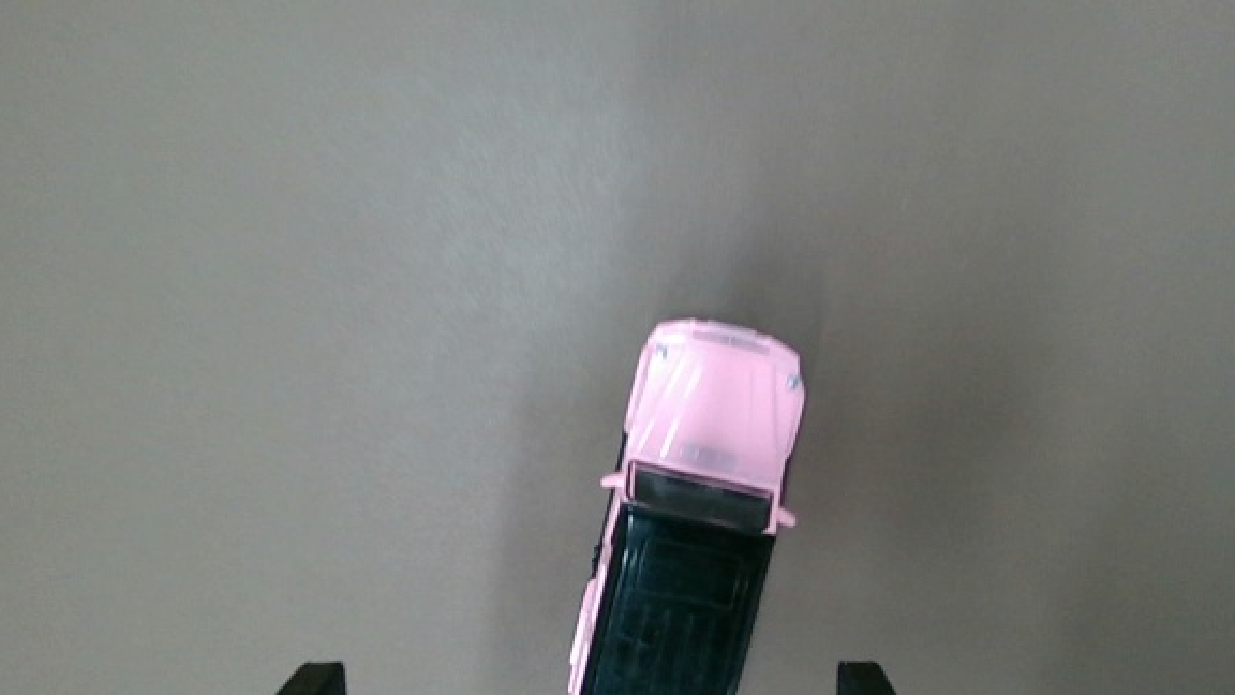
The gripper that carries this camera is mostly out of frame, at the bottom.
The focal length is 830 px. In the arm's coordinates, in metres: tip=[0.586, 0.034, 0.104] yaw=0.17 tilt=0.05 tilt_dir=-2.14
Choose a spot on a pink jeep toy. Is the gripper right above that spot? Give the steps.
Pink jeep toy: at (717, 397)
Going straight down, the gripper lands at: (615, 567)
Gap right in the picture ≈ 0.028 m
Gap up in the picture ≈ 0.044 m
Picture right, in the arm's axes = (cos(yaw), sin(yaw)) = (cos(0.17), sin(0.17)) = (0.986, 0.169)
Picture up, in the arm's axes = (-sin(yaw), cos(yaw)) = (-0.169, 0.986)
Move = gap right * picture right + gap up * picture up = 0.028 * (0.986, 0.169) + 0.044 * (-0.169, 0.986) = (0.020, 0.048) m
New position = tip + move = (0.586, 0.034) + (0.020, 0.048) = (0.606, 0.082) m
Distance to move = sqrt(0.020^2 + 0.048^2) = 0.052 m
Lined up (within 0.02 m)? 0.052 >= 0.02, so no
